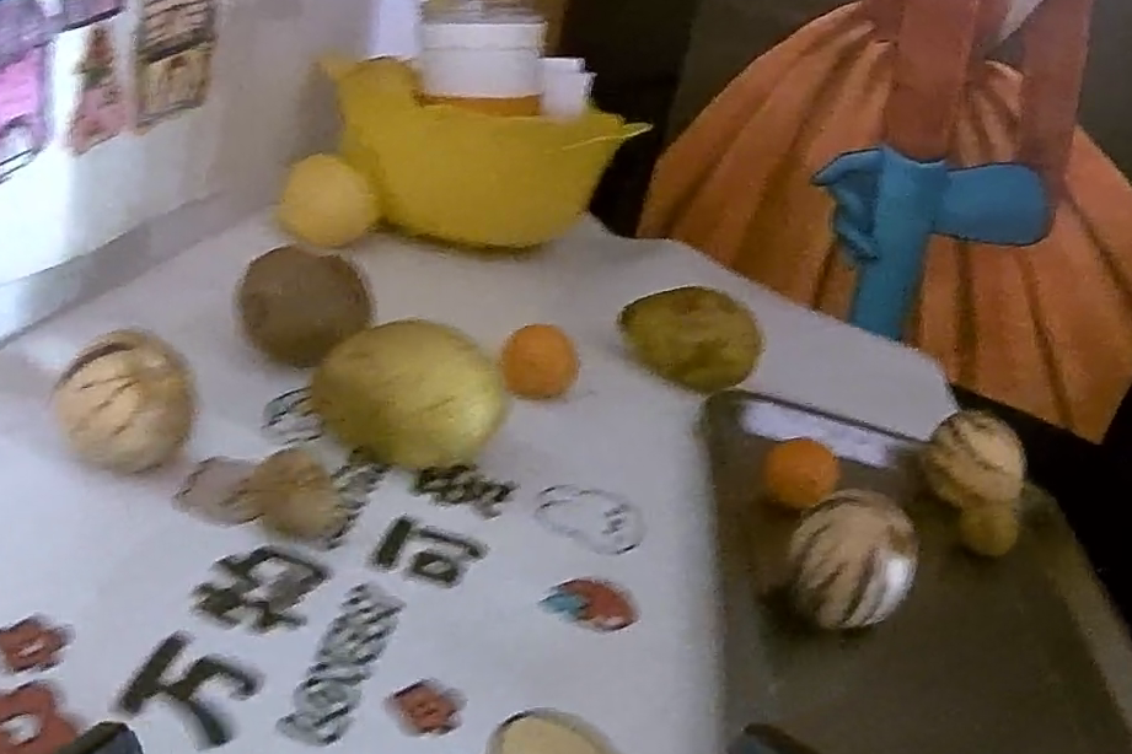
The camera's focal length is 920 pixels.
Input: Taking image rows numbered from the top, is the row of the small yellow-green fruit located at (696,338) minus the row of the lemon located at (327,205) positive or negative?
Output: positive
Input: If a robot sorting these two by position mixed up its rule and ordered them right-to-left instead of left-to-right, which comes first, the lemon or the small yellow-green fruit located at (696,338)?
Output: the small yellow-green fruit
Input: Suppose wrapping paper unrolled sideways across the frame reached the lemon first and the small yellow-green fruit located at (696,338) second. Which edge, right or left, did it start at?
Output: left
